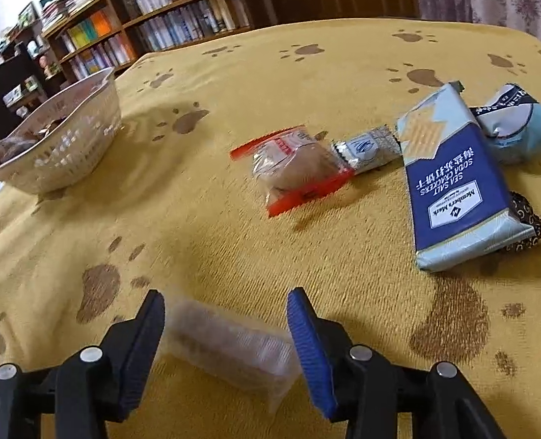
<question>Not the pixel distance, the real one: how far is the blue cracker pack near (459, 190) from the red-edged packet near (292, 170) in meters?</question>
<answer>About 0.094 m.</answer>
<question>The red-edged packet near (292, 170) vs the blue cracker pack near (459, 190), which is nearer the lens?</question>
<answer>The blue cracker pack.</answer>
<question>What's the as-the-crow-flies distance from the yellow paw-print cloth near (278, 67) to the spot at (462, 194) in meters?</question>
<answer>About 0.284 m.</answer>
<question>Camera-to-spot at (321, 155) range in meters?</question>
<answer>About 0.176 m.</answer>
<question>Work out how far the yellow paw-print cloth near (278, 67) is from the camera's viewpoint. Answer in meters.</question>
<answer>About 0.335 m.</answer>
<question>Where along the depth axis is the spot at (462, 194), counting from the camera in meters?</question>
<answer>About 0.123 m.</answer>
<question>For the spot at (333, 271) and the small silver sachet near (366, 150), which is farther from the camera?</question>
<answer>The small silver sachet near (366, 150).</answer>
